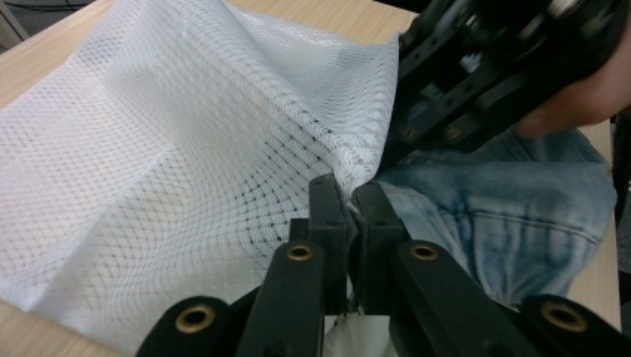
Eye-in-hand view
Need depth of the surface at column 116, row 78 from the camera.
Approximately 29 cm
Along the camera's viewing axis, how much farther is the surface at column 6, row 100 than the surface at column 109, row 283?
Approximately 9 cm
the depth at the surface at column 37, row 246?
Approximately 22 cm
Can you tell if the surface at column 110, row 31 is more than 20 cm away from the camera? Return a boolean.
True
I need to know: is the surface at column 98, row 234 over 13 cm from the camera? Return a boolean.
True
